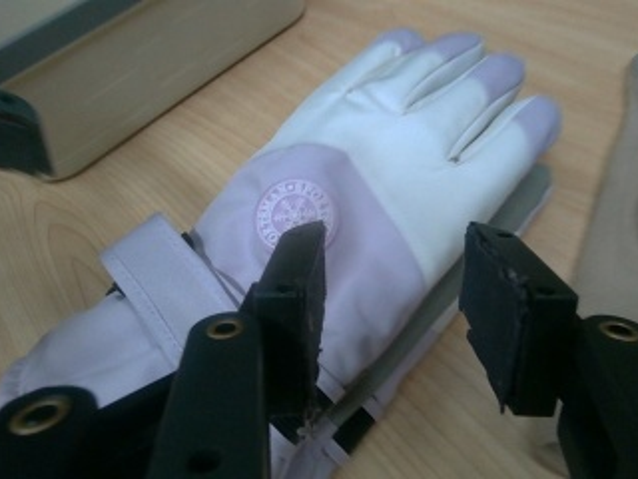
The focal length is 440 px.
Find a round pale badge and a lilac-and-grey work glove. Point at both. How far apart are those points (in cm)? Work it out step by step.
Round pale badge: at (296, 204), depth ~ 15.0 cm
Lilac-and-grey work glove: at (403, 150), depth ~ 16.3 cm
Gap across the image ~ 4.4 cm
Depth gap = 16.3 - 15.0 = 1.3 cm
Straight-line distance = sqrt(gap across the image**2 + depth gap**2) = sqrt(4.4**2 + 1.3**2) = 4.6 cm
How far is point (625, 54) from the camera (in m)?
0.269
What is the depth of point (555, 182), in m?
0.227
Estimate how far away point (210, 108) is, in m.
0.309
